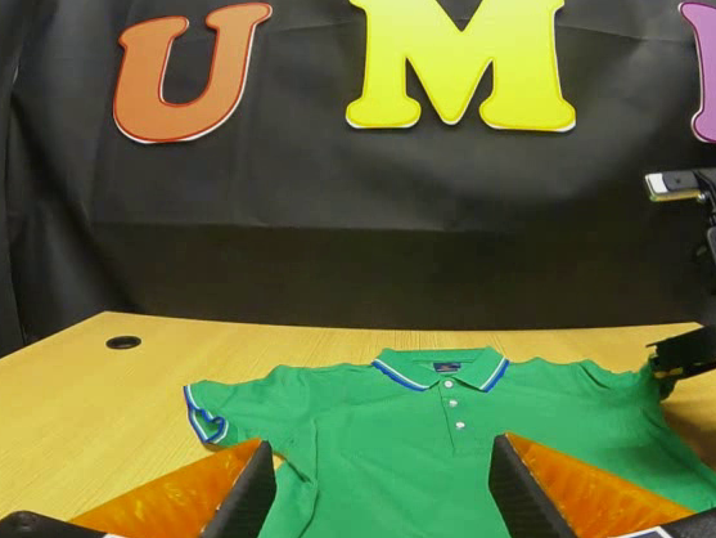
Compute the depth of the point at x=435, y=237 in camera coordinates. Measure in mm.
610

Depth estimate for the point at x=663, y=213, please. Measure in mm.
542

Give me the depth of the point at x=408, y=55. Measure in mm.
556

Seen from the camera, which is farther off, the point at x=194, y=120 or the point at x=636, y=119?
point at x=194, y=120

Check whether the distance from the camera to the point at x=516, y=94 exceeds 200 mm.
yes

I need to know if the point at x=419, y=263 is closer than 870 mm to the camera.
yes

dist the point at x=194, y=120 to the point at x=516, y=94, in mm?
524

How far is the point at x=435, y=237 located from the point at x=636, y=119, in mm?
405

